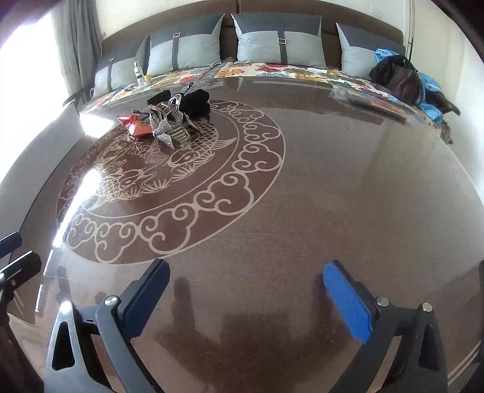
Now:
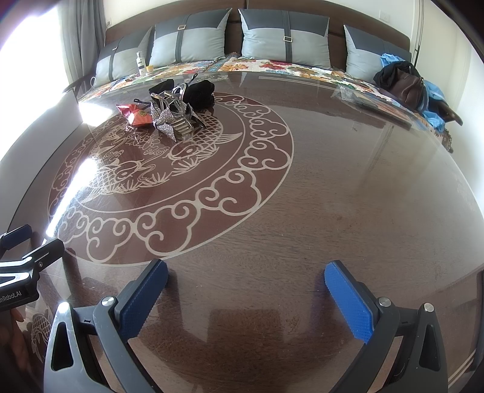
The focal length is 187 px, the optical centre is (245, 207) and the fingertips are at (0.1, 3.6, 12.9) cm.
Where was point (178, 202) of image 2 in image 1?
[178, 205]
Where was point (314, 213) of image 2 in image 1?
[306, 210]
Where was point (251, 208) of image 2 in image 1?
[244, 207]
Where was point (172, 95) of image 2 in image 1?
[168, 105]
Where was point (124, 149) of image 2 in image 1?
[127, 159]
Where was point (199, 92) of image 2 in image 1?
[194, 102]
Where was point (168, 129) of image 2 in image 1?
[167, 138]
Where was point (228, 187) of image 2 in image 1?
[223, 190]
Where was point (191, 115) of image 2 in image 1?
[188, 124]
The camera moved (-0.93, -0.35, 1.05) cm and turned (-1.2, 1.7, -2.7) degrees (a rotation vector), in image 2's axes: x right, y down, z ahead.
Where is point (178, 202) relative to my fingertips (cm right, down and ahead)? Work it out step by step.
In image 1: (178, 205)
Lens distortion: small
Corrected for the turn = (178, 205) rotated by (1.2, -1.7, 2.7) degrees = (172, 198)
Disparity in x = 172 − 178 = -6 px, too small to triangulate
Depth ≈ 14.5 cm
Right of the camera ≈ -5.4 cm
Down from the camera ≈ -0.4 cm
From the fingertips = (right, down, depth) − fingertips = (-5.4, -0.4, 14.5) − (0.1, 3.6, 12.9) = (-5.5, -4.0, 1.6) cm
Between the fingers? no
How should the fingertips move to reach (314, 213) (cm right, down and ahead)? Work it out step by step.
In image 1: (306, 210)
Lens distortion: too large to triangulate
Depth ≈ 13.9 cm
Right of the camera ≈ 5.4 cm
Down from the camera ≈ 0.5 cm
From the fingertips = (right, down, depth) − fingertips = (5.4, 0.5, 13.9) − (0.1, 3.6, 12.9) = (5.3, -3.1, 1.0) cm
Between the fingers? no
